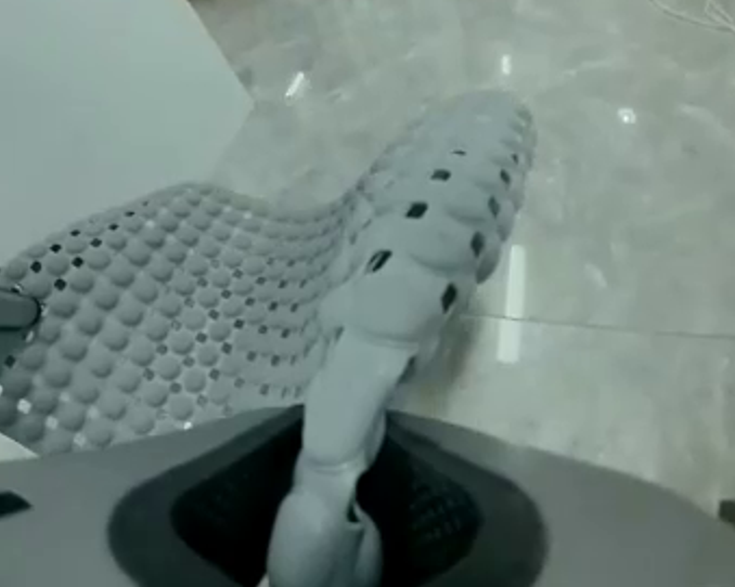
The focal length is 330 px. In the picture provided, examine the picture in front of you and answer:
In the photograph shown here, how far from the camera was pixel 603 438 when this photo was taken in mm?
282

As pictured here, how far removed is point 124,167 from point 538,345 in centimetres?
64.2

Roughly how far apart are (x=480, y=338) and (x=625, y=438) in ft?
0.601

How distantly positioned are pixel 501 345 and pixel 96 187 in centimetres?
60.2

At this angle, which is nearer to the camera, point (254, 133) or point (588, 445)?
point (588, 445)

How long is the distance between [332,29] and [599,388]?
103.3cm

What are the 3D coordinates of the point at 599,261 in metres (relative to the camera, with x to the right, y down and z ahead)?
(0.274, -0.032, 0.345)

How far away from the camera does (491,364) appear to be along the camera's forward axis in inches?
13.25

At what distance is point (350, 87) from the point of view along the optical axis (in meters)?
0.602

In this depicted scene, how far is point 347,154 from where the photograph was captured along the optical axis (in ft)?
1.704

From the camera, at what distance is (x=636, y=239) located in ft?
1.113

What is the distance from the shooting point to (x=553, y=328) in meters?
0.335

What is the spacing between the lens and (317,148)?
21.62 inches

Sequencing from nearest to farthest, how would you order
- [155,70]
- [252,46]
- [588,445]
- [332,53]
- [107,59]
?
1. [588,445]
2. [107,59]
3. [155,70]
4. [332,53]
5. [252,46]

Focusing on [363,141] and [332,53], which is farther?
[332,53]

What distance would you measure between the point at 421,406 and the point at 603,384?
19.1 cm

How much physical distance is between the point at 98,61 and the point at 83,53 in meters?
0.028

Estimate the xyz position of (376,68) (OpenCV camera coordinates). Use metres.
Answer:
(0.025, -0.487, 0.612)

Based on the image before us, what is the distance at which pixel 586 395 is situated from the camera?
0.302 metres

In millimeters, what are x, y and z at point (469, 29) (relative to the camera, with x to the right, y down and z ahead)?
(244, -593, 591)

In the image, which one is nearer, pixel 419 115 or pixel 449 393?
pixel 449 393

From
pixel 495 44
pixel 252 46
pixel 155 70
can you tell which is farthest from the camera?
pixel 252 46

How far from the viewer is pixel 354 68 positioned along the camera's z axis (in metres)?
0.633
